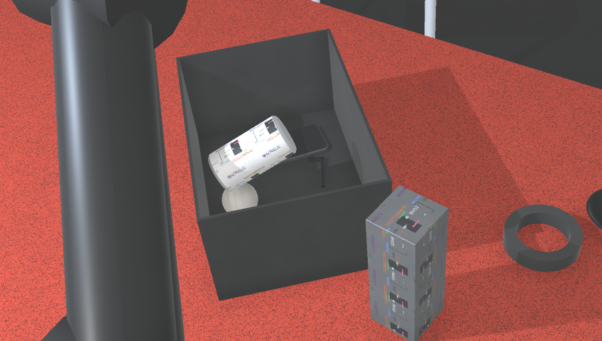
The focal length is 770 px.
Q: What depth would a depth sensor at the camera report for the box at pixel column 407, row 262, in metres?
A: Approx. 0.919m
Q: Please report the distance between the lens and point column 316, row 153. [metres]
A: Approx. 1.310m
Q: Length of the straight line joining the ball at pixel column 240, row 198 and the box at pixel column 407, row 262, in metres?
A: Approx. 0.350m
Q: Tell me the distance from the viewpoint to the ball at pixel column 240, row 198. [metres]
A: Approx. 1.182m
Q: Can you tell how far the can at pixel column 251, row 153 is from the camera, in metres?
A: Approx. 1.135m
